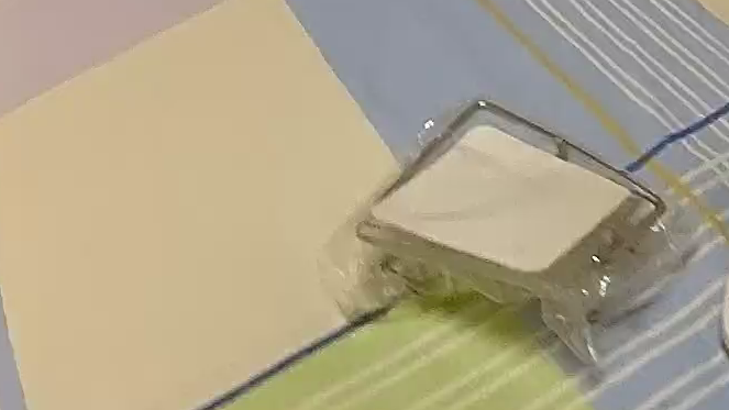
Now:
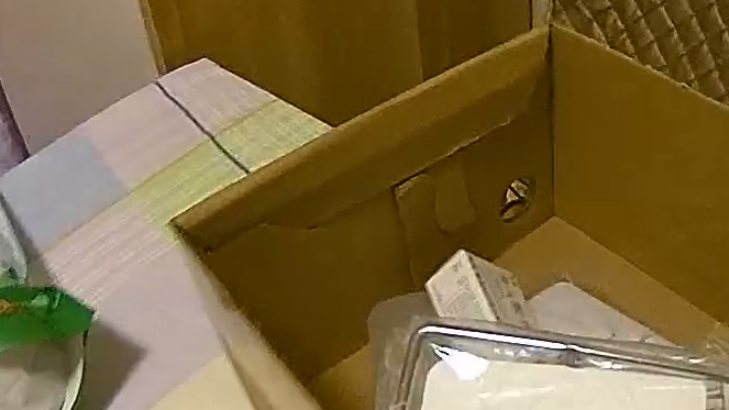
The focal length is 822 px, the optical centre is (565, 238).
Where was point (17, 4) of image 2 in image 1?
out of view
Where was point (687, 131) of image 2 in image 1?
out of view
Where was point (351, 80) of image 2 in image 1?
out of view
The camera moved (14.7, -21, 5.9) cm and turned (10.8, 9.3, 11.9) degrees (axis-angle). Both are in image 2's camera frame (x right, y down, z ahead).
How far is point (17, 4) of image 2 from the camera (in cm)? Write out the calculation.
In image 1: out of view, so can't triangulate
Depth by eye ≈ 83.6 cm
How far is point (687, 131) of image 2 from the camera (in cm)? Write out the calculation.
In image 1: out of view, so can't triangulate
Depth by eye ≈ 35.2 cm
